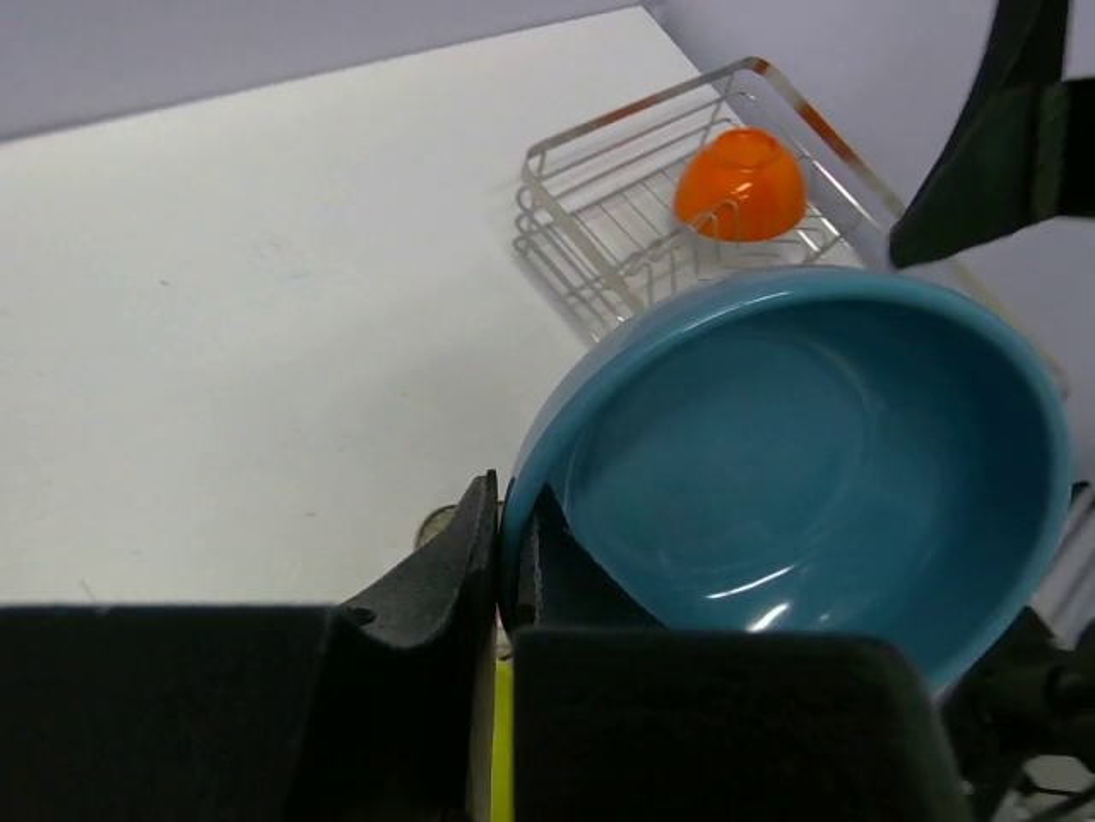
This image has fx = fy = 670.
Question: gripper aperture needed for the orange bowl near (743, 187)? Tell me briefly.
Answer: 10.6 cm wide.

Question: Quick one: depth of the blue bowl near (796, 449)? Tell me briefly.
Answer: Estimated at 16.3 cm.

Question: What's the depth to the dish rack? Tell me briefly.
Answer: Depth: 61.6 cm.

Question: How far does the camera sit from the orange bowl near (743, 187)? Tell me briefly.
Answer: Close to 54.8 cm.

